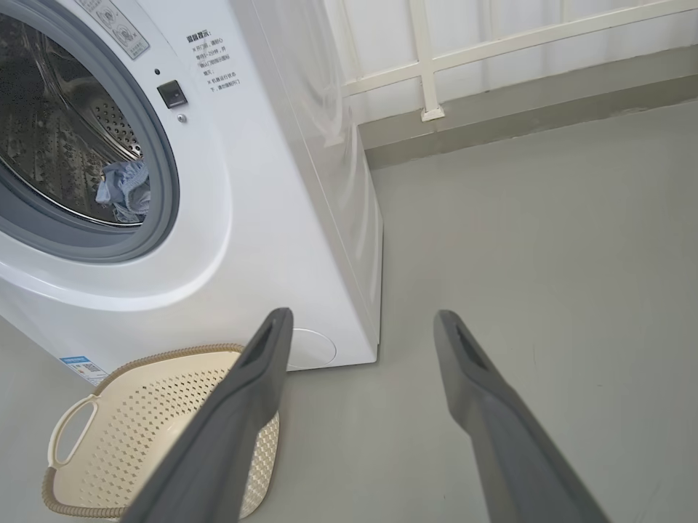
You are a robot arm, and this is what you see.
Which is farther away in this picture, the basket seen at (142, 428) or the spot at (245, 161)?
basket seen at (142, 428)
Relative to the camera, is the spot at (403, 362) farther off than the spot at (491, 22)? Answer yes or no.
no
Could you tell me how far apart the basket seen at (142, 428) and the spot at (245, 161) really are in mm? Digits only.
486
